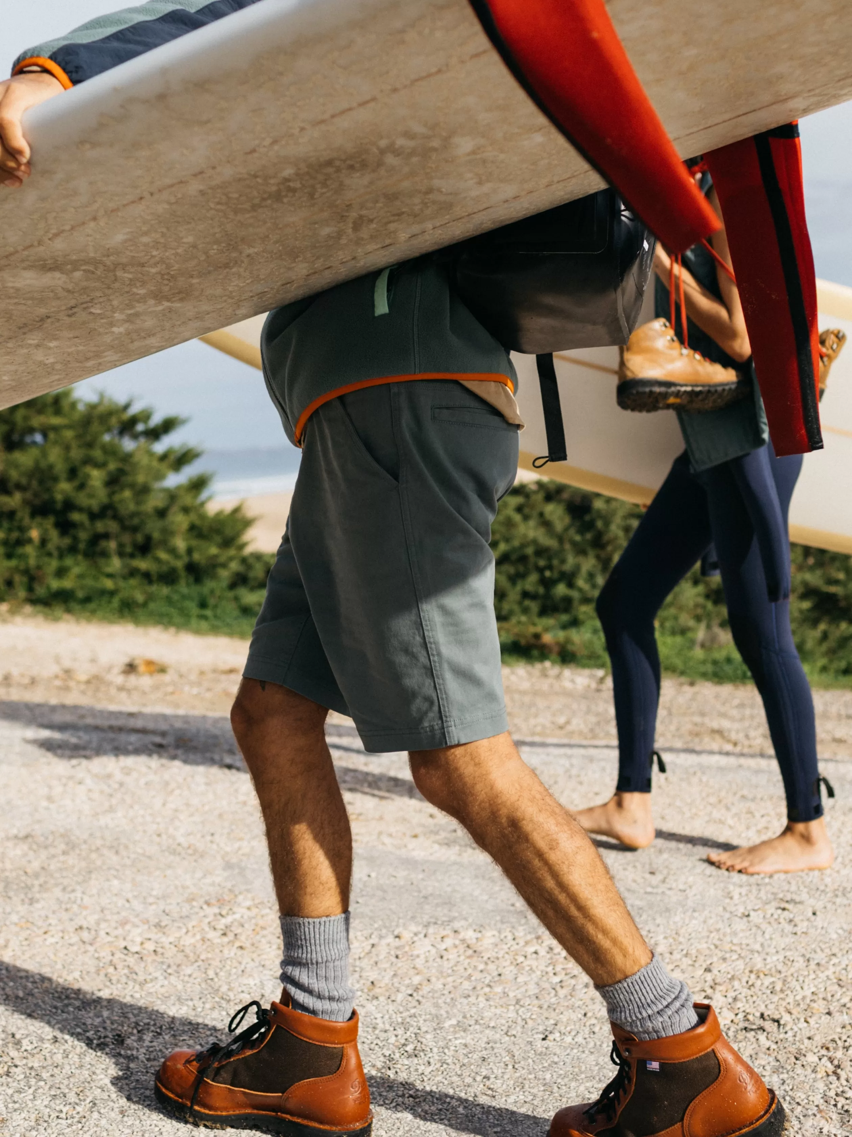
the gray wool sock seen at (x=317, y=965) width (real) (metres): 0.09
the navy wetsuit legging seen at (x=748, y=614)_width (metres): 0.36
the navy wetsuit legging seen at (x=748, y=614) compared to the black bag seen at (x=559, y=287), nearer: black bag
